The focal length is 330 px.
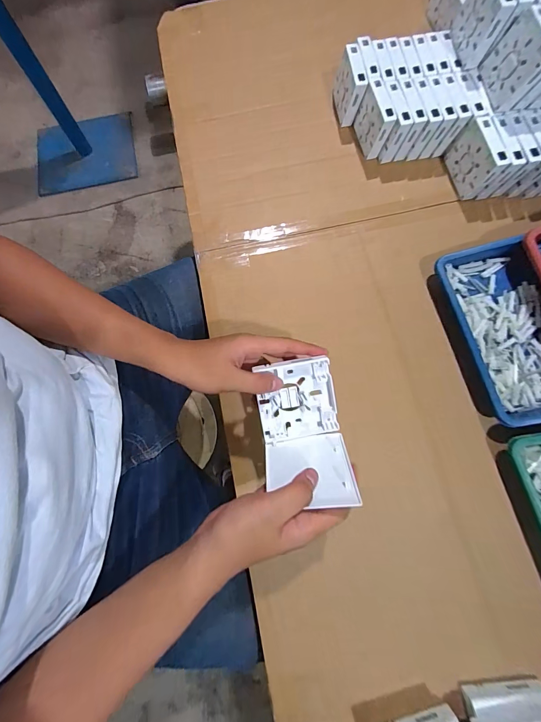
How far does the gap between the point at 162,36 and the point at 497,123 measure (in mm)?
654

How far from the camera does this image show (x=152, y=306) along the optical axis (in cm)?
47.1

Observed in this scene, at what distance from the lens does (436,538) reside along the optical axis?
1.592 feet

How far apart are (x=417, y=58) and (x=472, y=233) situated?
0.954ft

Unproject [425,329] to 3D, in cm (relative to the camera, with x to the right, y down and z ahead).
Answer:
(21.7, -5.8, 51.4)

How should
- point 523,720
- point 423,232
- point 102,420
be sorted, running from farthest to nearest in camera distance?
point 423,232 → point 523,720 → point 102,420

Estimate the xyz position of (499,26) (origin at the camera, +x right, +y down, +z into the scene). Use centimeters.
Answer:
(31.2, -46.6, 42.2)

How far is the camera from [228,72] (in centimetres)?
56.2

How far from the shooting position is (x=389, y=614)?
47.8cm

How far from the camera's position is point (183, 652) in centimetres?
45.6

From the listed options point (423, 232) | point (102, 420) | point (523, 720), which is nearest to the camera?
point (102, 420)

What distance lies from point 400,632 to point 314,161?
0.669m

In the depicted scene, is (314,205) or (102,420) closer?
(102,420)

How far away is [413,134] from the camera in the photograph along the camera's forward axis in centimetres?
49.2

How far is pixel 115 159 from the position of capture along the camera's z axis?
1.274 metres

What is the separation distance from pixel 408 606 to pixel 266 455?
0.256 m

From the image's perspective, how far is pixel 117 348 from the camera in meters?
0.365

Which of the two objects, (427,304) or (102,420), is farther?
(427,304)

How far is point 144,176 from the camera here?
1266mm

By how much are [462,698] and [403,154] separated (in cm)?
71.0

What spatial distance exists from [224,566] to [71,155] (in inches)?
65.61

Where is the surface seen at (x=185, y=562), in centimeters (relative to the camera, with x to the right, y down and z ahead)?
(-8.0, 17.0, 32.6)

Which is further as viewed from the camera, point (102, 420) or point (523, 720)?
point (523, 720)
